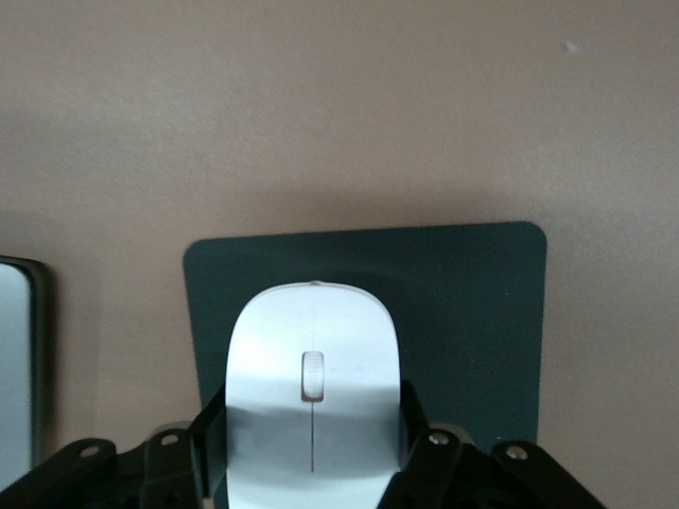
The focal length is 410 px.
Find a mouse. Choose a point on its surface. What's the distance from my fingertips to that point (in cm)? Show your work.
Where the fingertips would meet: at (317, 414), depth: about 16.4 cm
Mouse: at (312, 398), depth: about 12.6 cm
Ahead = object depth - fingertip depth = 12.6 - 16.4 = -3.8 cm
Right of the fingertips: about 0.1 cm
Down from the fingertips: about -2.0 cm
Total distance = sqrt(ahead^2 + right^2 + down^2) = sqrt((-3.8)^2 + 0.1^2 + (-2.0)^2) = 4.3 cm
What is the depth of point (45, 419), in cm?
18.9
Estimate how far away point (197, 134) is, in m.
0.17
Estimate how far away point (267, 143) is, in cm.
17.5
